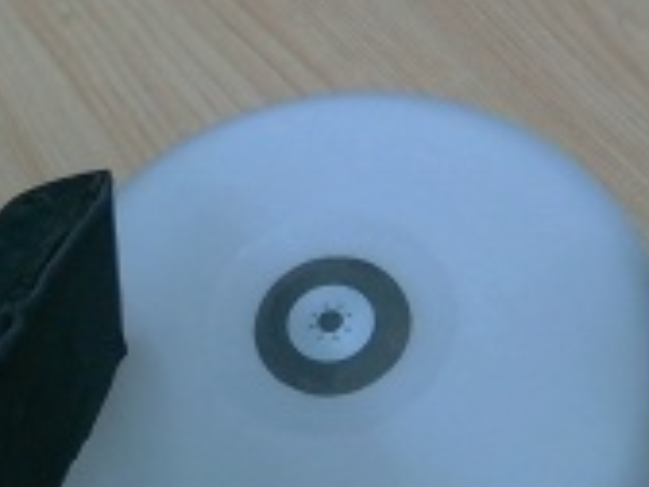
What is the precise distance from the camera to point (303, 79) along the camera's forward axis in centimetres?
30.5

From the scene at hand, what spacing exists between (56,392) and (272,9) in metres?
0.278

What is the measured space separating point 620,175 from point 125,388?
19.8 centimetres

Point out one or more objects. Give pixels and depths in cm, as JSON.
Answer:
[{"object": "white frosted cylinder", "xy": [361, 485], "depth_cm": 9.1}]

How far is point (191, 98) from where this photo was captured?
12.17 inches

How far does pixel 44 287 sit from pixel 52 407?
0.011 meters

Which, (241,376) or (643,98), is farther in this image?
(643,98)

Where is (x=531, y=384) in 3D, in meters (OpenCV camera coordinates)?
(0.023, 0.015, 0.094)

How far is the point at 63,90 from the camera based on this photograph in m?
0.321

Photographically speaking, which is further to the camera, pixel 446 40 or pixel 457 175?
pixel 446 40

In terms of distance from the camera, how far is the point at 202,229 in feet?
0.378

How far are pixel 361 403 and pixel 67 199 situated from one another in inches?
1.55

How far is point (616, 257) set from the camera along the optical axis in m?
0.101

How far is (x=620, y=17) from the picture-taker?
0.983 feet

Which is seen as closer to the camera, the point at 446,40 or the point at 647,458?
the point at 647,458

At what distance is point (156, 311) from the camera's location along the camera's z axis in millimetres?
109

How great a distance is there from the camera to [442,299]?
0.102 metres

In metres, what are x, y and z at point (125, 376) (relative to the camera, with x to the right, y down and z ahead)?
(-0.024, 0.016, 0.104)
